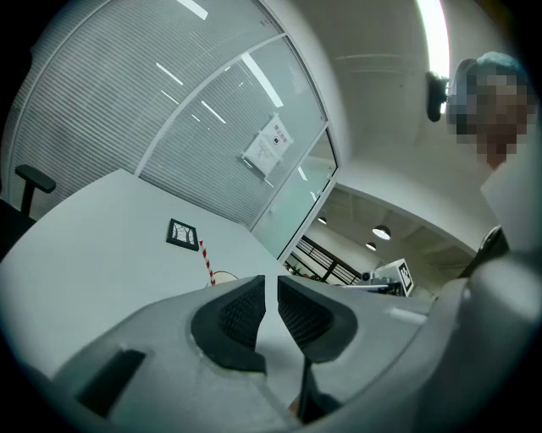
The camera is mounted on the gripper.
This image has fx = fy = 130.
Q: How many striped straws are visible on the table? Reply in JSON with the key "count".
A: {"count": 1}
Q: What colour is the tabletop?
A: White
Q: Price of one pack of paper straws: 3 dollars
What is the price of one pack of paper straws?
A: 3 dollars
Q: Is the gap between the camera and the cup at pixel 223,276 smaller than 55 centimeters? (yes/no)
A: yes
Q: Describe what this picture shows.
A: A fisheye view from a gripper shows an indoor office space with a table holding a few small items, a glass partition with blinds, and a person at the right whose face is pixelated.
